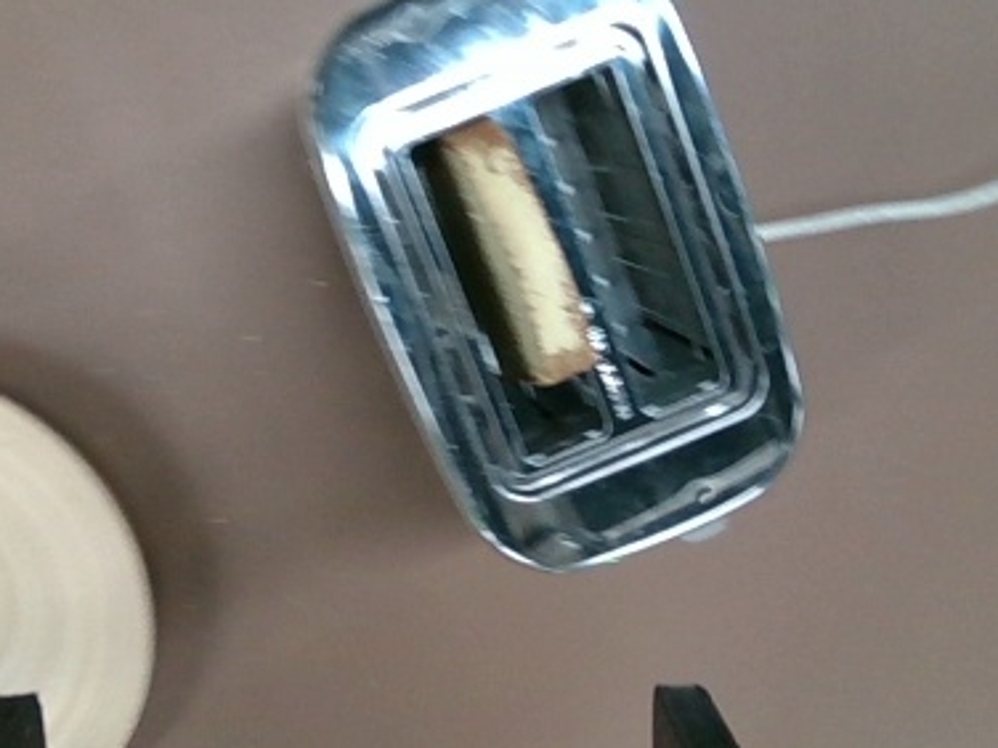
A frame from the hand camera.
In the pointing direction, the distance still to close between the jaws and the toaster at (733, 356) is 10.8 inches.
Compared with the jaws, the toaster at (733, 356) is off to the right.
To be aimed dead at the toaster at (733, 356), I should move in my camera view up.
